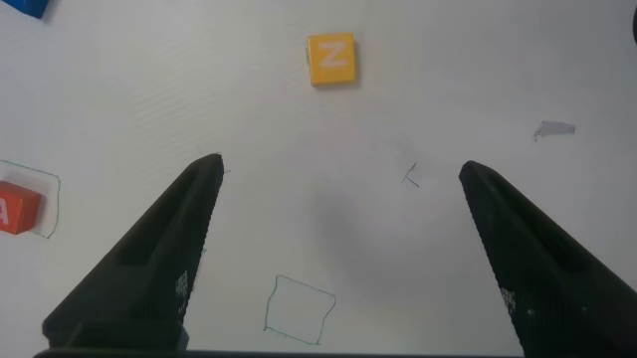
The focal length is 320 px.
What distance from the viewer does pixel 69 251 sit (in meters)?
0.246

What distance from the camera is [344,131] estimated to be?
231 mm

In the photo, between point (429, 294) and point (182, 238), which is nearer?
point (182, 238)

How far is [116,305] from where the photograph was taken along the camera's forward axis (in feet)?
0.219

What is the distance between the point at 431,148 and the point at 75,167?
261 millimetres

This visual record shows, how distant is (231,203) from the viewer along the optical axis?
0.240 meters

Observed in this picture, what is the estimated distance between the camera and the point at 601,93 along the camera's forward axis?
22.5 centimetres

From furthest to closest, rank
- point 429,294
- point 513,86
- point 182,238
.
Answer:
point 429,294, point 513,86, point 182,238

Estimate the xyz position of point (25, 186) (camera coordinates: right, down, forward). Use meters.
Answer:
(-0.216, 0.003, 0.237)

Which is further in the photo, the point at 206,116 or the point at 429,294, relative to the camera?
the point at 429,294

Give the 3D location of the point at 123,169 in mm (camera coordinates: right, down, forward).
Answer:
(-141, -10, 235)

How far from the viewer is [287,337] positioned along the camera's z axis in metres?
0.260

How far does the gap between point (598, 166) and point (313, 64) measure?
0.221 meters

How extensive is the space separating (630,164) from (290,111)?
25.1cm

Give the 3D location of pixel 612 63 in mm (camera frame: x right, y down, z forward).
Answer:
(205, -83, 222)

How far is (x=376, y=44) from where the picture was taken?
0.721 ft

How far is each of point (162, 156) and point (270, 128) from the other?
0.081 m

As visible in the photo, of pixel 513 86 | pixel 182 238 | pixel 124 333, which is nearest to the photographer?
pixel 124 333

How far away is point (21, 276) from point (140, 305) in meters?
0.270

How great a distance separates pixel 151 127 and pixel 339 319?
0.668 feet

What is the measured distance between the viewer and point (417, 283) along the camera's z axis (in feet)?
0.825

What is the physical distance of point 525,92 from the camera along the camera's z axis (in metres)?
0.225

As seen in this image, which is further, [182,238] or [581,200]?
[581,200]
